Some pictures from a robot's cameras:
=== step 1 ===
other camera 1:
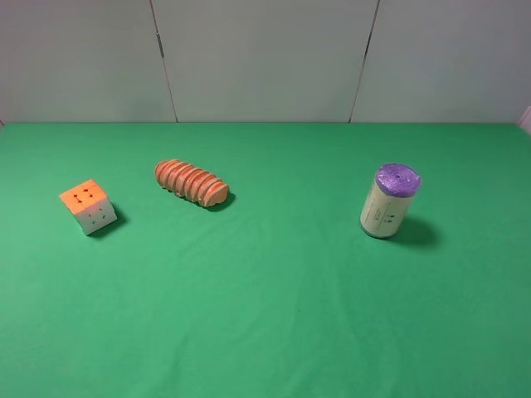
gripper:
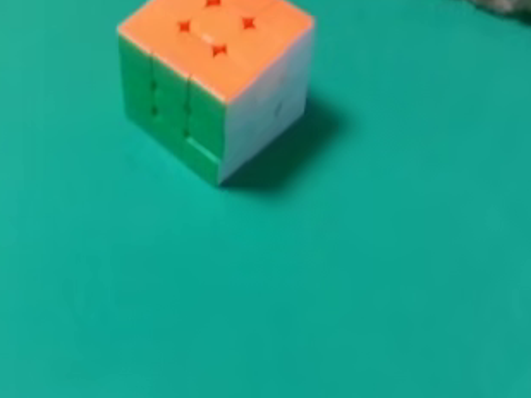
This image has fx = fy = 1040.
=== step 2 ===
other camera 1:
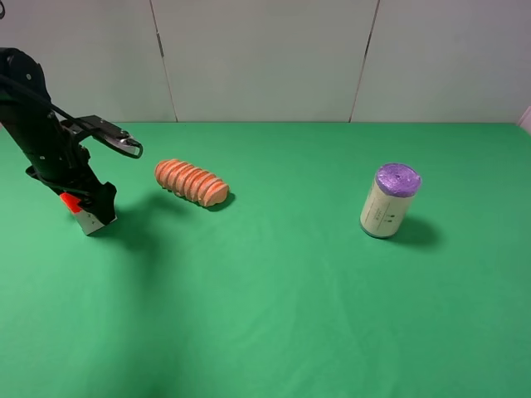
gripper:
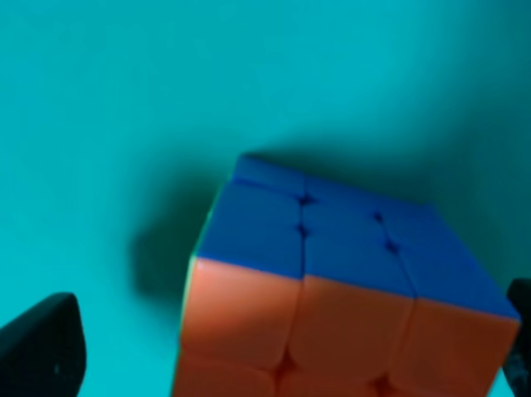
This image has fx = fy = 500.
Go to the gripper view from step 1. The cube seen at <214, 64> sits 40.0 cm from the camera.
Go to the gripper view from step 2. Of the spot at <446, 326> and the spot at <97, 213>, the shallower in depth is the spot at <446, 326>.
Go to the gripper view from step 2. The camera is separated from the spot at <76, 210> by 14.3 cm.
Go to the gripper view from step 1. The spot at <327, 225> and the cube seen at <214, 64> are 8.2 cm apart.
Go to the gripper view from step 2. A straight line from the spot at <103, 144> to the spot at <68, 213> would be 2.3 cm long.
